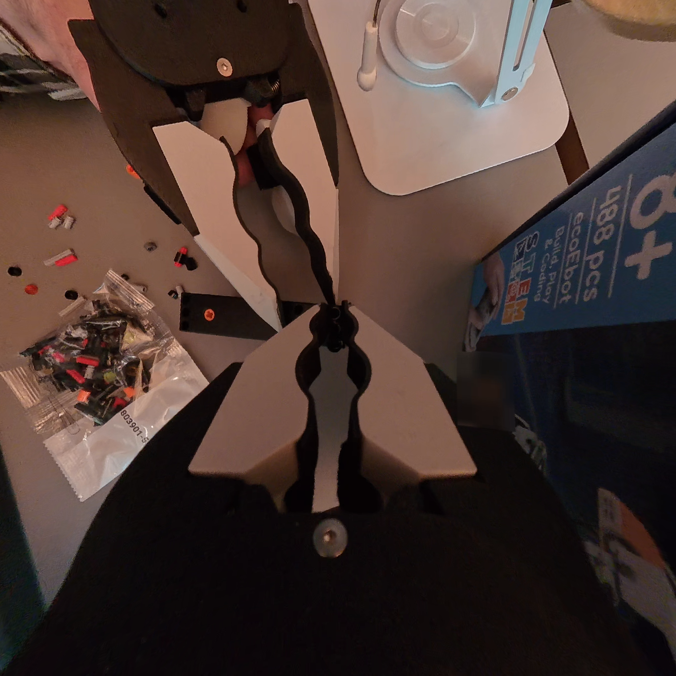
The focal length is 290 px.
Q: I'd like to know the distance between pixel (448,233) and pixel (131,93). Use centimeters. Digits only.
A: 21.0
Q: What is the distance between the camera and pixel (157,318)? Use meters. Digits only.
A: 0.224
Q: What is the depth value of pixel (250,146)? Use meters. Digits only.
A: 0.158
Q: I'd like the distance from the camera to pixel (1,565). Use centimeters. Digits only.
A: 21.8
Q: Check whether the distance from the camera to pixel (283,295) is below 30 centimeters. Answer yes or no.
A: yes
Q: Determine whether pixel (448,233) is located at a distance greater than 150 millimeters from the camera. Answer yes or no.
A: yes
